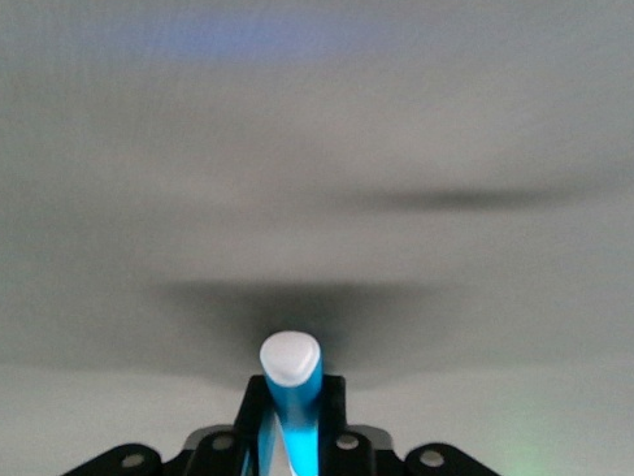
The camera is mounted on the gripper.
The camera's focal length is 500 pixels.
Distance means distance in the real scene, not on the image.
As the crow flies, the spot at 130,210 to the spot at 264,68 is four centimetres.
As the crow flies, the spot at 134,329 to the spot at 134,290 is two centimetres.
As the crow flies, the spot at 622,466 to the spot at 69,168 is twenty-seven centimetres.
